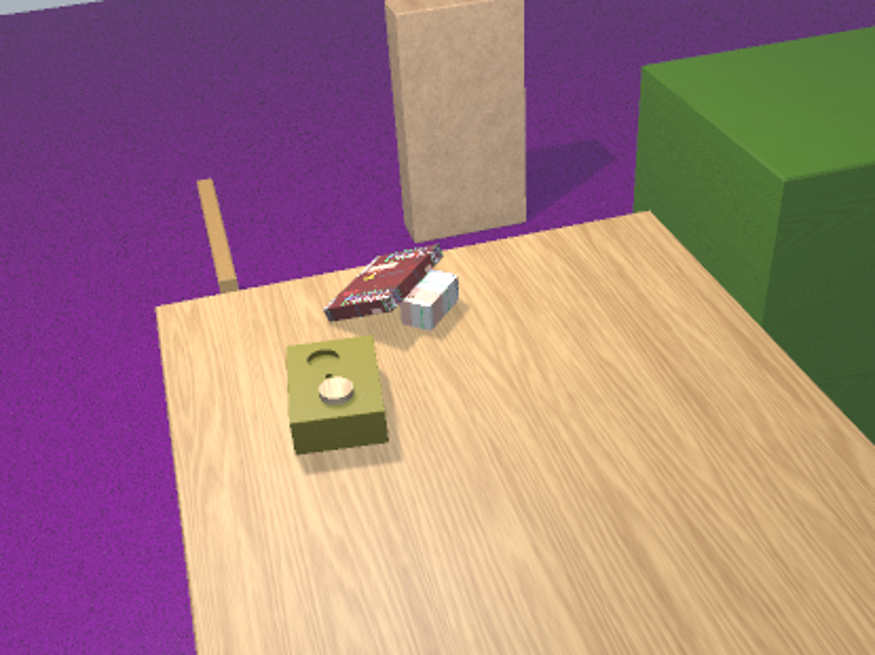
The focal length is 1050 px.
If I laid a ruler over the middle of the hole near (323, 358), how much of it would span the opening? 1.3 inches
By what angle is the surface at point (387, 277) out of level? 21°
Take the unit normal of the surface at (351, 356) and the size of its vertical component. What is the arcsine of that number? 90°
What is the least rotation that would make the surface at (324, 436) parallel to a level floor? 90°
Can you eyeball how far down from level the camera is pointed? 34°
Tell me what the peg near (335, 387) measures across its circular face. 1.3 inches
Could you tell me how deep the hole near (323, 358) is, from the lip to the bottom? 0.3 inches
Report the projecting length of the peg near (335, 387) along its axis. 0.3 inches
